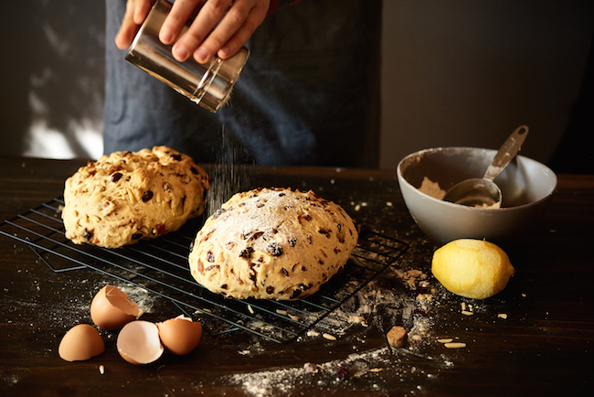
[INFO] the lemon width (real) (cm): 6.0
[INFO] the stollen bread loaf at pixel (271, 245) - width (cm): 11.6
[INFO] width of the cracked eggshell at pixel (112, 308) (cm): 4.6
